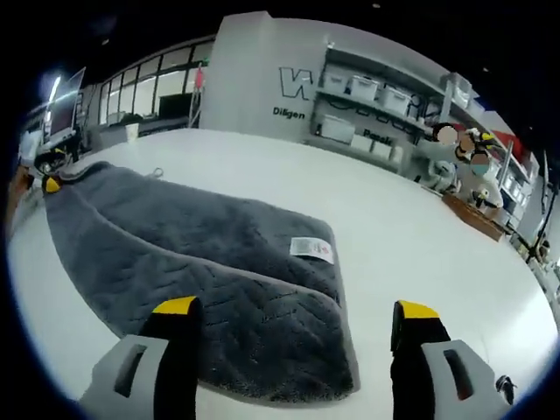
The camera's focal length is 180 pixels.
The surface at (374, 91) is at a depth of 1422 mm.
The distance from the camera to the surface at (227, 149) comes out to 560 mm.
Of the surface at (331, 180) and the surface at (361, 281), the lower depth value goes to the surface at (361, 281).
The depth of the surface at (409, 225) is 335 mm.
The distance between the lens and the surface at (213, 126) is 2414 mm.
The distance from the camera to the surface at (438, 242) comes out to 296 mm.
